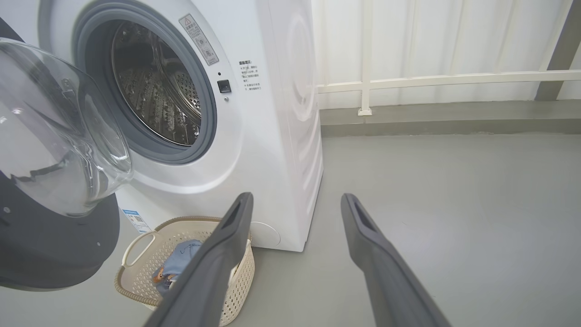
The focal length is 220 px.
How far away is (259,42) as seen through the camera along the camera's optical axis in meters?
0.338

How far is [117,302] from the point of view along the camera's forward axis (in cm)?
60.2

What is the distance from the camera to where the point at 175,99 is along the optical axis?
2.690 feet

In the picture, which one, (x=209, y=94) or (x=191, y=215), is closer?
(x=209, y=94)

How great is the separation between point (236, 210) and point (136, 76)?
32.22 inches

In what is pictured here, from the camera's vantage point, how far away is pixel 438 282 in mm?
513

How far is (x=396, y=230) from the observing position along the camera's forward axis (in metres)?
0.655

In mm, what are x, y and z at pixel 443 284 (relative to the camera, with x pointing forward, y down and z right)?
(509, 241, 356)

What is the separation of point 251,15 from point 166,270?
57.6 cm

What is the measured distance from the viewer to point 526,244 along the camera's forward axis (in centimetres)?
54.8

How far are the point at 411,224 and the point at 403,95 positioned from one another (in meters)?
0.884

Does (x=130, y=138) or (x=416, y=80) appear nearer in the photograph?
(x=130, y=138)

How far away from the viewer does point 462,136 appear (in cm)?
103.1

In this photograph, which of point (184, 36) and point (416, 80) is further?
point (416, 80)

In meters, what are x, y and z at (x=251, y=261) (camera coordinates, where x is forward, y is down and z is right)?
(0.564, 0.204, -0.098)

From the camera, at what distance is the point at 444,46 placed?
100.1 cm

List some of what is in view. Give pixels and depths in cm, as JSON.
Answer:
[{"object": "white railing", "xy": [431, 82], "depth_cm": 108.6}]

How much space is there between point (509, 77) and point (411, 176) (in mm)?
722
